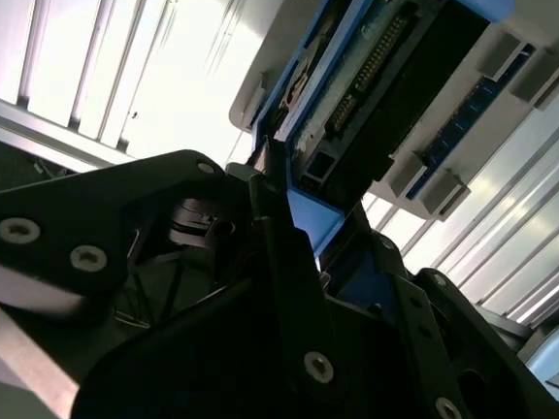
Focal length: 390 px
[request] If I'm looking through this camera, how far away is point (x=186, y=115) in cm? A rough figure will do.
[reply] 31 cm
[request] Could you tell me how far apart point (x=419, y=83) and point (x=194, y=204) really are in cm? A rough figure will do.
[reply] 7 cm
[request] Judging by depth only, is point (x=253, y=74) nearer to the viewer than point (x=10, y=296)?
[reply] nope
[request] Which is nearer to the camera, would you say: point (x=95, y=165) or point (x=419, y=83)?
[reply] point (x=419, y=83)
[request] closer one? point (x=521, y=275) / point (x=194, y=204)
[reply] point (x=194, y=204)
